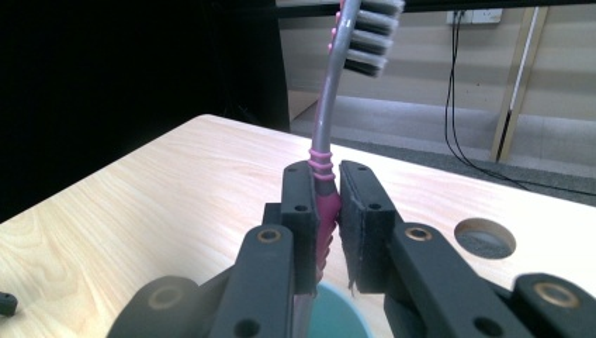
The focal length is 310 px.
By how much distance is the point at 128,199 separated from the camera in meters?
0.434

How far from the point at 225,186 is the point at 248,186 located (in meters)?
0.033

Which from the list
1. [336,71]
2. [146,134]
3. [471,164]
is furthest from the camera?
[471,164]

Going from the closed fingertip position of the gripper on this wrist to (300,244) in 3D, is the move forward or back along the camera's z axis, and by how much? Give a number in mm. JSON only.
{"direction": "back", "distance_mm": 35}

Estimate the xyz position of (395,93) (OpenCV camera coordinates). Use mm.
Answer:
(452, -344, 1405)

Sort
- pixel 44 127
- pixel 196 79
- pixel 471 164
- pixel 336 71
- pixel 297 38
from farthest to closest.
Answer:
pixel 297 38 → pixel 471 164 → pixel 196 79 → pixel 44 127 → pixel 336 71

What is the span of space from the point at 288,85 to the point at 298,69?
0.132 metres

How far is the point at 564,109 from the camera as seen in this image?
107.2cm

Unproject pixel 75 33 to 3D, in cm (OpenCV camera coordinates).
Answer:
(-63.6, -38.7, 86.8)

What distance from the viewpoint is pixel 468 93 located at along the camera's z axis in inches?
48.05

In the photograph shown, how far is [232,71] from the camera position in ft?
4.554

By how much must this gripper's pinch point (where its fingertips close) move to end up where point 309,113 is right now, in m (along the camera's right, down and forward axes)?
(0.074, -0.372, 1.923)

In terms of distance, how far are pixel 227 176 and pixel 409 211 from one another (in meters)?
0.249

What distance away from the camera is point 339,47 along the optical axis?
8.6cm

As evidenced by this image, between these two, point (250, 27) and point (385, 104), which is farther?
point (385, 104)

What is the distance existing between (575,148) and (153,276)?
5.320 ft

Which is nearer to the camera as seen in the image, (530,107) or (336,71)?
(336,71)

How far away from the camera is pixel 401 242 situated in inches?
2.66

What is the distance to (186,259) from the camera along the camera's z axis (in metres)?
0.322

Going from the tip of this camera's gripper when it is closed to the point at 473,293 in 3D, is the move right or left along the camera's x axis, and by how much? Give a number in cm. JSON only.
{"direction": "right", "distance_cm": 2.1}

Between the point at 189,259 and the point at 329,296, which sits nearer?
the point at 329,296

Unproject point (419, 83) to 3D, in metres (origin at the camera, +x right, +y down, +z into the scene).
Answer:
(0.526, -0.365, 1.313)

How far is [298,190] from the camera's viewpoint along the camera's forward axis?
8.5cm

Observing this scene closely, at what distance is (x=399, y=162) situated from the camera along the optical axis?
0.394 m

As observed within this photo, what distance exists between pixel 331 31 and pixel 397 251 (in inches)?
58.90

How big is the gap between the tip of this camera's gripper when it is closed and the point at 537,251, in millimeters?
255

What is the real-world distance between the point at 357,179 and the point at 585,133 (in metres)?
1.656
